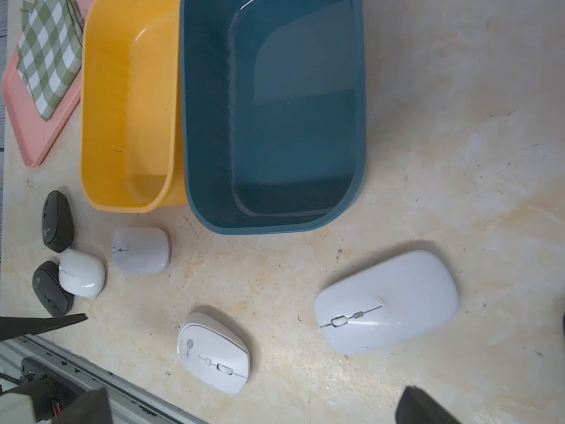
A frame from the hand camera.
the dark teal oval plastic box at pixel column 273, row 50 relative to the jaws, all three axes please right 0.014 meters / up 0.093 meters / forward 0.280 meters
